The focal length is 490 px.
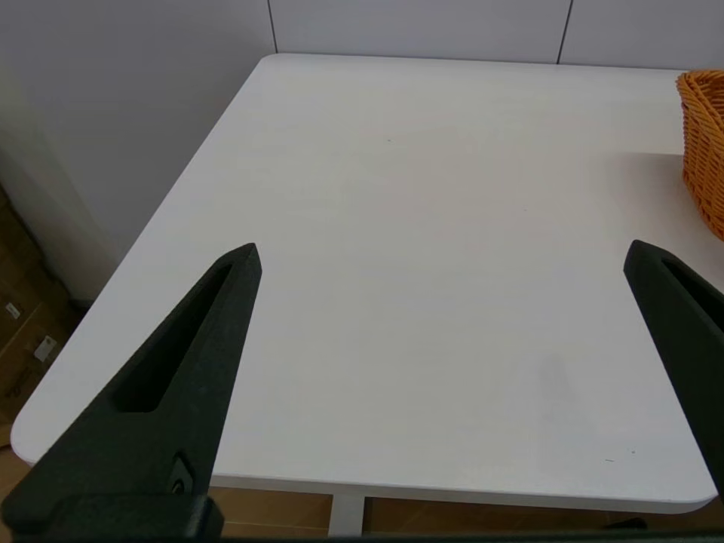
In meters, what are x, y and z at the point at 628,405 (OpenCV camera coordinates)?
(0.166, 0.084, 0.285)

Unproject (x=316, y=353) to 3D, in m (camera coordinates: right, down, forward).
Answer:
(-0.029, 0.054, 0.327)

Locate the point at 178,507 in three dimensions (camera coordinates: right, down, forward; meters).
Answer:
(-0.022, 0.028, 0.060)

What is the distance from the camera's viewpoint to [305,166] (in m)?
0.49

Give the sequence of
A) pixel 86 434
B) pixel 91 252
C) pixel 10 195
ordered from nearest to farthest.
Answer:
1. pixel 86 434
2. pixel 10 195
3. pixel 91 252

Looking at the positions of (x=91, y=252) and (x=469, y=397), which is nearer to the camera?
(x=469, y=397)

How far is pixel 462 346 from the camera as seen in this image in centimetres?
32.4

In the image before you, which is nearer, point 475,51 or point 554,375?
point 554,375

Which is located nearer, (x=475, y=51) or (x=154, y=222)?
(x=154, y=222)

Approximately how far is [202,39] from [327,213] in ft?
1.38

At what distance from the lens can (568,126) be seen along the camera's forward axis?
1.734 ft

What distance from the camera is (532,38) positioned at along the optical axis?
62.9 centimetres

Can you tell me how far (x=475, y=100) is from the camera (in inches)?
22.58

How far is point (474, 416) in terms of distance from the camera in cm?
28.8

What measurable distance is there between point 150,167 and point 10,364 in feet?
2.01

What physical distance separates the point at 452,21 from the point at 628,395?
1.743 ft

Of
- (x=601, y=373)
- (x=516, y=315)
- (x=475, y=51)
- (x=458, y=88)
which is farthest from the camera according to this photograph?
(x=475, y=51)

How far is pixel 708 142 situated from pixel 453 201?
0.21 metres

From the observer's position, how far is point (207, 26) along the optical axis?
681mm

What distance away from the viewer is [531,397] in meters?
0.29

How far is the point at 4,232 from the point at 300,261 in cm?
96.0

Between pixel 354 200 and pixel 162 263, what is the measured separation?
0.544 ft

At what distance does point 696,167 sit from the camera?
404 millimetres
